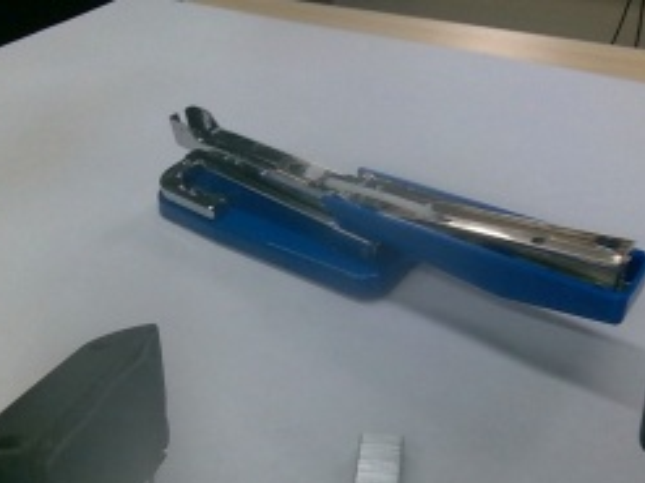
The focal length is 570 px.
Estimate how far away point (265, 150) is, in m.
0.245
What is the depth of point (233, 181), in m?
0.247
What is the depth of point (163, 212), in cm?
26.9
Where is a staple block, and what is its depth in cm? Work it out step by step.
Pixel: (379, 476)
Opposite edges: (355, 476), (399, 480)
Size in the image = sqrt((399 - 355)**2 + (480 - 476)**2) = 44 px
Actual size ~ 1.2 cm
Depth = focal length * actual size / size in the image = 570 * 1.2 / 44 = 15.5 cm
